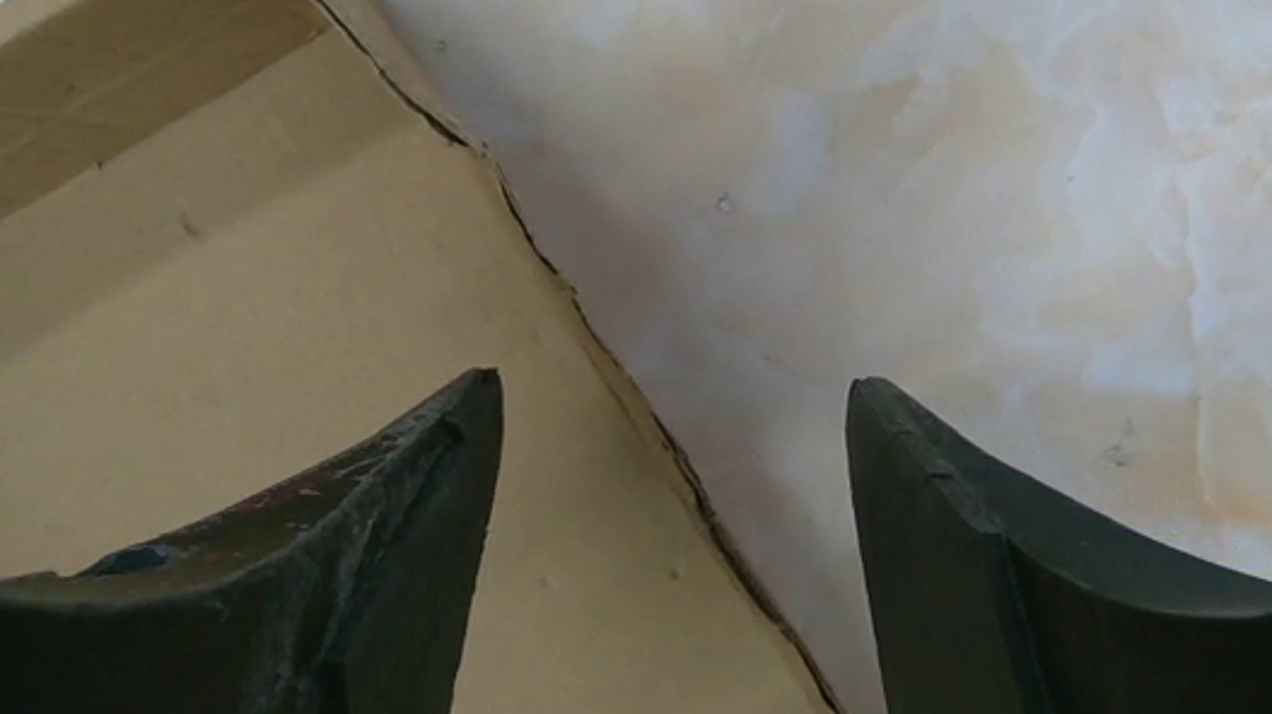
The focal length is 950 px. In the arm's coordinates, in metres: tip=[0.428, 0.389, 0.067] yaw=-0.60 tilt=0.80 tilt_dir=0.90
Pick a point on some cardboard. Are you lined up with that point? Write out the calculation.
Cardboard: pixel (213, 232)
Going straight down, the gripper lands at: (649, 353)
Offset right in the image: about -0.086 m
Offset up in the image: about 0.023 m
Image right, in the arm's axes = (cos(yaw), sin(yaw)) = (cos(-0.60), sin(-0.60)) = (0.825, -0.565)
Image up, in the arm's axes = (-sin(yaw), cos(yaw)) = (0.565, 0.825)
Move = offset right * image right + offset up * image up = -0.086 * (0.825, -0.565) + 0.023 * (0.565, 0.825) = (-0.058, 0.068) m
Goal = tip + move = (0.428, 0.389) + (-0.058, 0.068) = (0.370, 0.457) m
Length of the move = sqrt((-0.058)^2 + 0.068^2) = 0.089 m
Lined up (within 0.02 m)? 0.089 >= 0.02, so no
